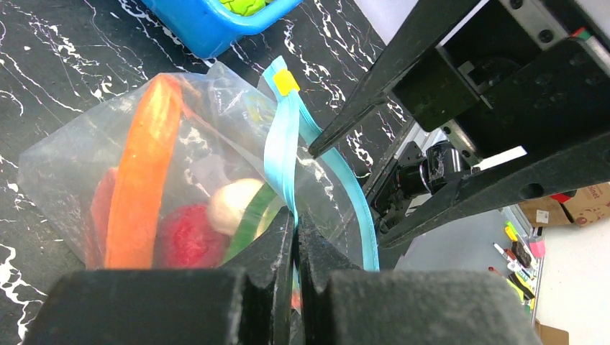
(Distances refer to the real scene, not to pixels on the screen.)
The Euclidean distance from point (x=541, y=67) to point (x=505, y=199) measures 6.2 cm.
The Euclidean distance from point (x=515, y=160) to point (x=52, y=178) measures 37.6 cm.
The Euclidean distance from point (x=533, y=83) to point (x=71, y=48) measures 42.2 cm.
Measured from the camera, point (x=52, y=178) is 29.8 cm away.
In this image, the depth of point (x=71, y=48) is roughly 33.9 cm.
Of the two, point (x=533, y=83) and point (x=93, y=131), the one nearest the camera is point (x=533, y=83).
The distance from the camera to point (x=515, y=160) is 15.4 cm.
